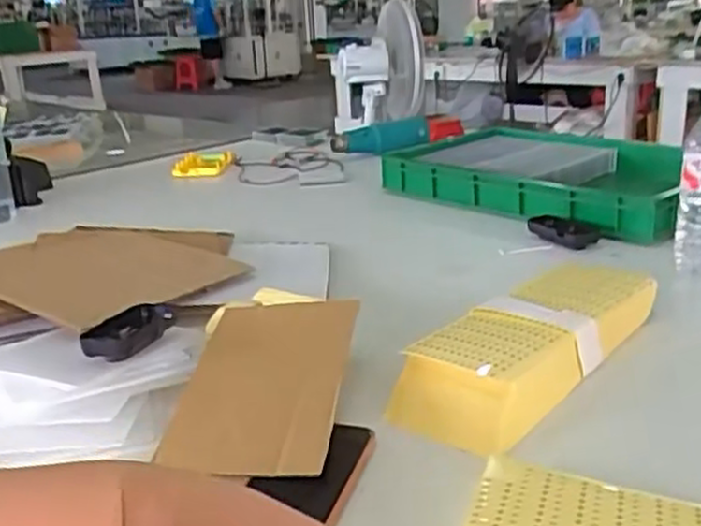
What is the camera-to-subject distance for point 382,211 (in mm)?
1400

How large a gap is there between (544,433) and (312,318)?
24.3 cm

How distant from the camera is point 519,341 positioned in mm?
689

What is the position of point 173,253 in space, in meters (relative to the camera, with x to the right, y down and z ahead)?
(-0.233, -0.013, 0.996)

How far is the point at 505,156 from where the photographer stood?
1365 millimetres

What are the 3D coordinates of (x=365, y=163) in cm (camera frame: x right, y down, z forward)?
(3.1, -20.6, 154.7)

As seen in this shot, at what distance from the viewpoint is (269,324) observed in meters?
0.742

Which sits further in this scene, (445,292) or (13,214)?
(13,214)

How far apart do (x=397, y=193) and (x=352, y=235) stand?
121 millimetres

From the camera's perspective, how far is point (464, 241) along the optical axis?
3.778 ft

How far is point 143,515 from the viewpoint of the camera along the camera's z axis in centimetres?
35.6

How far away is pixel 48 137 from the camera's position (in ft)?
6.085

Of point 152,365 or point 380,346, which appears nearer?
point 152,365

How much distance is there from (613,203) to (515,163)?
0.320 meters

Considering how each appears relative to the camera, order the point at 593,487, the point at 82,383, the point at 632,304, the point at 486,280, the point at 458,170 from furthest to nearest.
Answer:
the point at 458,170 → the point at 486,280 → the point at 632,304 → the point at 82,383 → the point at 593,487

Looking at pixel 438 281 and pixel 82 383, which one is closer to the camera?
pixel 82 383

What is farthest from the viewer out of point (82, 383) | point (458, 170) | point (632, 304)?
point (458, 170)

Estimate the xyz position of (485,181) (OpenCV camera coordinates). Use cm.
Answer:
(22.3, -13.5, 123.1)

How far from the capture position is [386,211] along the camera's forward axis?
1.397 metres

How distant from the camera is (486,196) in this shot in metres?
1.242

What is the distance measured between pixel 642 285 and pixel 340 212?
2.431 feet

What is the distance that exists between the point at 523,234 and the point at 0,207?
36.07 inches

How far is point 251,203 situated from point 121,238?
520mm
